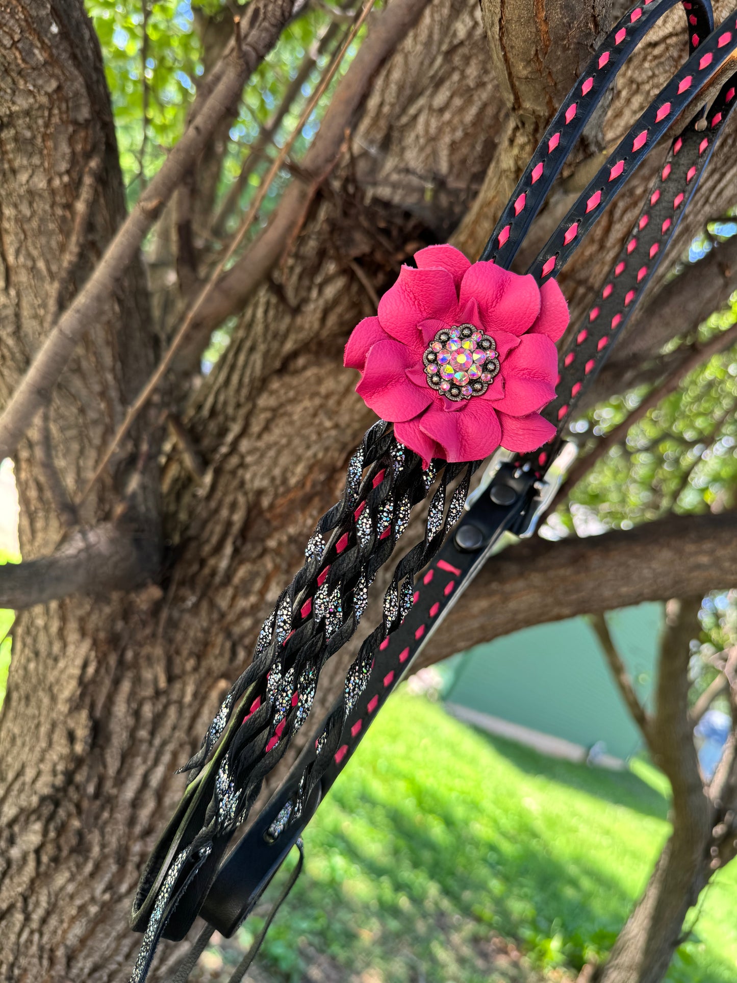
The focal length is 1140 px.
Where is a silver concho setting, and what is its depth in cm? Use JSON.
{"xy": [461, 362], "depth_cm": 40.7}
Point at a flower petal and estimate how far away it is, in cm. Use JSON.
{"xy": [416, 304], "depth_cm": 40.5}
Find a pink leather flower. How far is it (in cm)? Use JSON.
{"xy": [462, 356], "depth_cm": 40.8}
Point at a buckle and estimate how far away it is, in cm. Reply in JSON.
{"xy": [547, 489], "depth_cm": 46.0}
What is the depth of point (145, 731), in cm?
65.8
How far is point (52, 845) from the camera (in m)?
0.641
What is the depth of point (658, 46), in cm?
55.0
